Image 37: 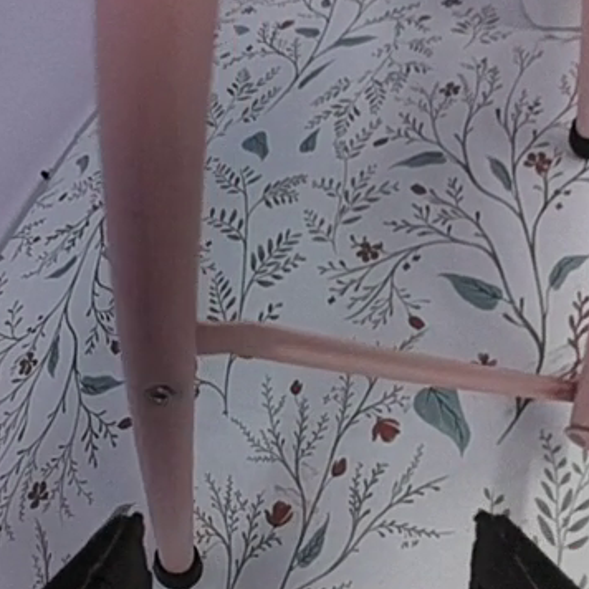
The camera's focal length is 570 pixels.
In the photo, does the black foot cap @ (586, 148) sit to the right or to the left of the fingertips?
right

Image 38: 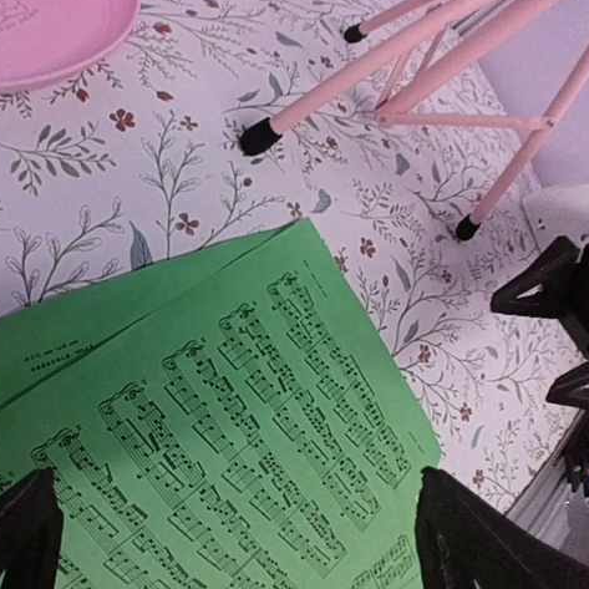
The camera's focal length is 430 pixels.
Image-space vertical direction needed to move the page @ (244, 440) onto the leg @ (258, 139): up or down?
up

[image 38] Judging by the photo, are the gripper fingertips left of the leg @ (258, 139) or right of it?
left

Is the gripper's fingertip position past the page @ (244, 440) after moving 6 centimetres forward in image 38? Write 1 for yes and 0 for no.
0

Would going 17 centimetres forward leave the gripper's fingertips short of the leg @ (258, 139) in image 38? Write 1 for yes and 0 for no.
1

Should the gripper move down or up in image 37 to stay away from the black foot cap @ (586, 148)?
down

